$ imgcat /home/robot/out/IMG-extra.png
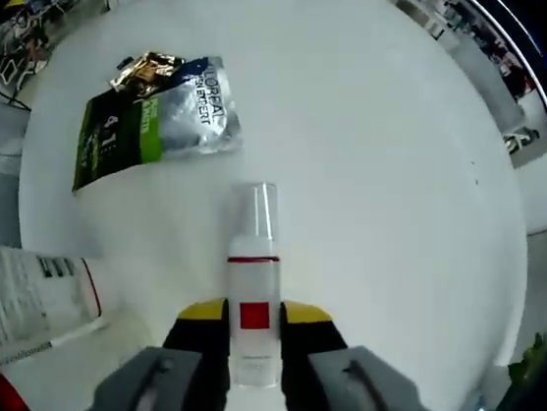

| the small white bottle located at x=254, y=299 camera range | 0.099 meters |
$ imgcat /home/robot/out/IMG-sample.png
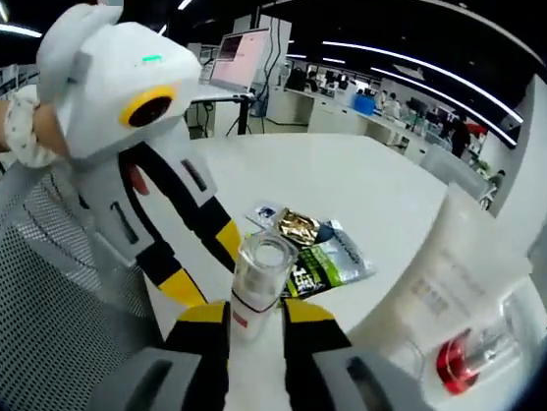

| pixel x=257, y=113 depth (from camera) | 3.751 meters |
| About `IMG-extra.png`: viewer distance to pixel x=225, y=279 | 0.127 meters |
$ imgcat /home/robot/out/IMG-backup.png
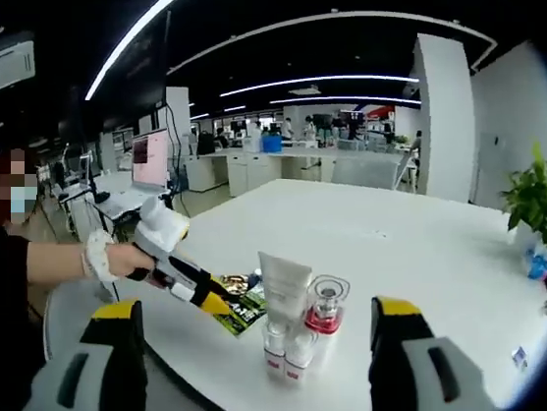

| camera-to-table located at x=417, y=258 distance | 0.440 meters |
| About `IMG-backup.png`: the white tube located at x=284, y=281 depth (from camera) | 0.197 meters |
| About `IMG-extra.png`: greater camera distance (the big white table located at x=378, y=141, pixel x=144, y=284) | the big white table located at x=378, y=141 |
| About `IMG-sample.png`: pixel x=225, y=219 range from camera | 0.144 meters |
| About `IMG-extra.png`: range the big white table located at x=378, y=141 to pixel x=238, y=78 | 0.144 meters |
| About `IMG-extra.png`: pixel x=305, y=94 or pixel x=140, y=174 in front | pixel x=140, y=174 |
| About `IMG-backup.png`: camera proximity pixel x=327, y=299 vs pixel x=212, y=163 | pixel x=327, y=299 |
